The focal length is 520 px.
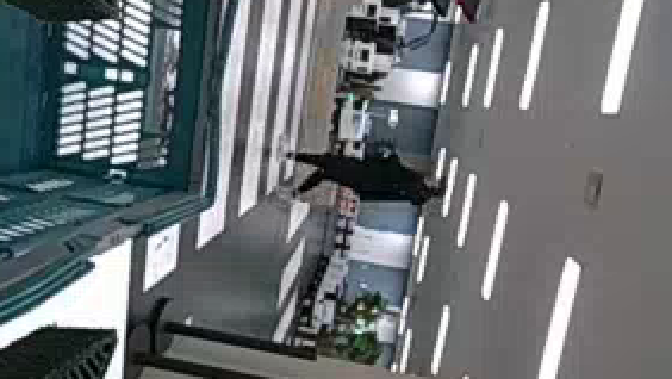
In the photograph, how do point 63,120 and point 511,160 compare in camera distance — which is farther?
point 511,160

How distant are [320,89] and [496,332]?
383.1cm

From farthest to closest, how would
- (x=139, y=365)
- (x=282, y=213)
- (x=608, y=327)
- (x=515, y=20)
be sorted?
1. (x=515, y=20)
2. (x=282, y=213)
3. (x=608, y=327)
4. (x=139, y=365)

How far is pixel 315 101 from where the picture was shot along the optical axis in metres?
7.06

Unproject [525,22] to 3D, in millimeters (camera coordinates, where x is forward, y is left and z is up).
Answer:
(6978, -2536, 2247)

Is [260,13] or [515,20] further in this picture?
[515,20]

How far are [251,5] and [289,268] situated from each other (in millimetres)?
4862

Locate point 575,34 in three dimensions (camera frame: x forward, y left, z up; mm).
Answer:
(4992, -2287, 1488)

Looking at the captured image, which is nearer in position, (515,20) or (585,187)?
(585,187)

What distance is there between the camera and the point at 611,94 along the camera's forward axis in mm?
3931

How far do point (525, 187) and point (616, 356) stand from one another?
8.963 feet

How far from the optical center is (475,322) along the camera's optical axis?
7.01m

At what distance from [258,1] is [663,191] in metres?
2.90

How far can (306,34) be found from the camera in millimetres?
5848

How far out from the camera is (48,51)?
0.43 m

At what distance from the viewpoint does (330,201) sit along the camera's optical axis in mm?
6896

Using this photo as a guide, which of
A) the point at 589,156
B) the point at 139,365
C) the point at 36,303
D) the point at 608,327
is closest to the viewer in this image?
the point at 36,303

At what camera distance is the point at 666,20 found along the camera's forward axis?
3363 mm

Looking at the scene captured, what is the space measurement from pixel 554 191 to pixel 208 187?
194.24 inches

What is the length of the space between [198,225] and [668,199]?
2784mm

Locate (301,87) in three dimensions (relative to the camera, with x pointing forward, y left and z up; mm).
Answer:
(6080, 415, 1215)

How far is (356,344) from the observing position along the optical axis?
10.72 metres

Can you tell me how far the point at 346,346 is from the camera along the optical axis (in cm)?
1061.2
